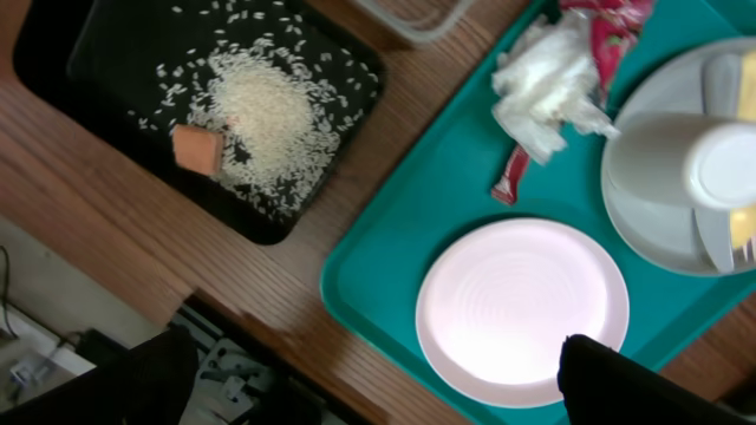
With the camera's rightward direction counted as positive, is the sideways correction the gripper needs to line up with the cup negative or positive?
positive

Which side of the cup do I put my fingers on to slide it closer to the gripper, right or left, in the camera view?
right

